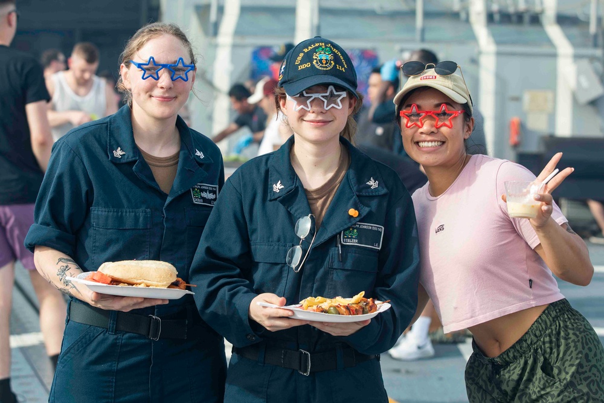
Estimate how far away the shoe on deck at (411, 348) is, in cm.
577.0
